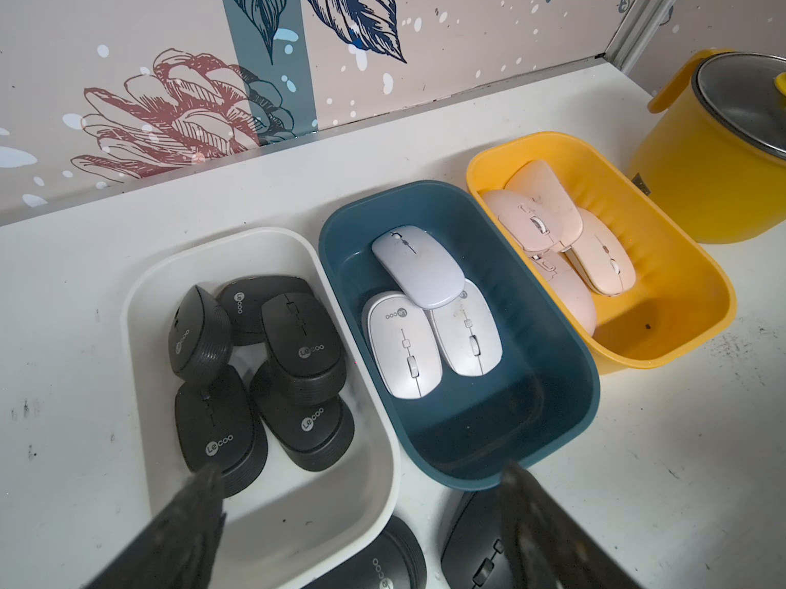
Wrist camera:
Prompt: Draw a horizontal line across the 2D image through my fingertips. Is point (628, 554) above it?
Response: No.

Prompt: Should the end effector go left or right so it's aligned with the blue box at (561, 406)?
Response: Right.

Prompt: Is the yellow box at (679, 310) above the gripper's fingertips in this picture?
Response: Yes.

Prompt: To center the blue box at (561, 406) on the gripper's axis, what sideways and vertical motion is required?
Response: Right by 16.7 centimetres, down by 12.7 centimetres.

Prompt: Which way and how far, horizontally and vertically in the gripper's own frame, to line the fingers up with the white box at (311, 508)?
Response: Left by 3.6 centimetres, down by 17.9 centimetres.

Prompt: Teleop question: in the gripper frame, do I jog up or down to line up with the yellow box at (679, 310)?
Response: Down.

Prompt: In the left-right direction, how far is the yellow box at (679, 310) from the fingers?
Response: Right by 31.8 centimetres.

